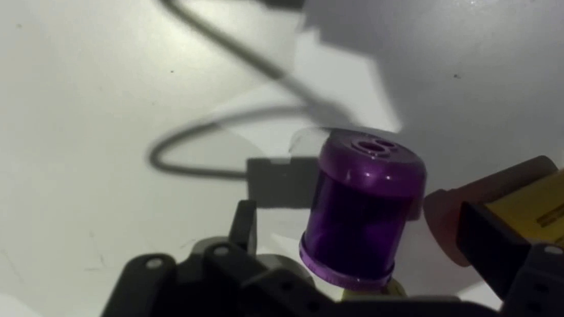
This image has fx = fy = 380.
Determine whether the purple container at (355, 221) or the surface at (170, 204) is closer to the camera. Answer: purple container at (355, 221)
